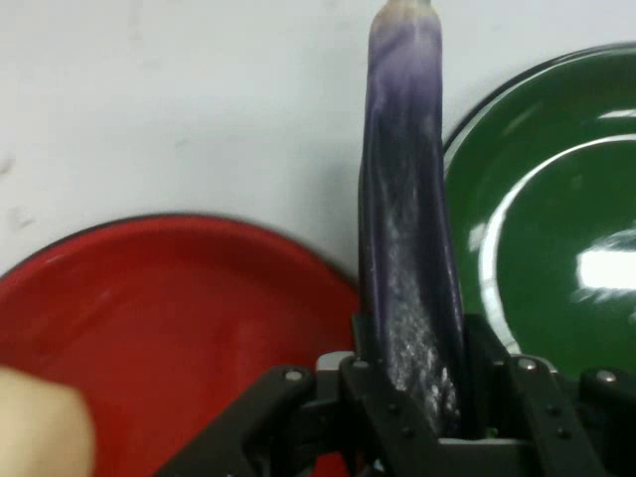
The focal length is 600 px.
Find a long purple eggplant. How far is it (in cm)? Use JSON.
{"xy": [407, 268], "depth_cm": 17.6}
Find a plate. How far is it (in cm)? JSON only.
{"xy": [540, 161], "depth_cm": 29.5}
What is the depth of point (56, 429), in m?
0.241
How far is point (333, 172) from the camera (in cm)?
31.5
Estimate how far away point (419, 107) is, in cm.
19.3
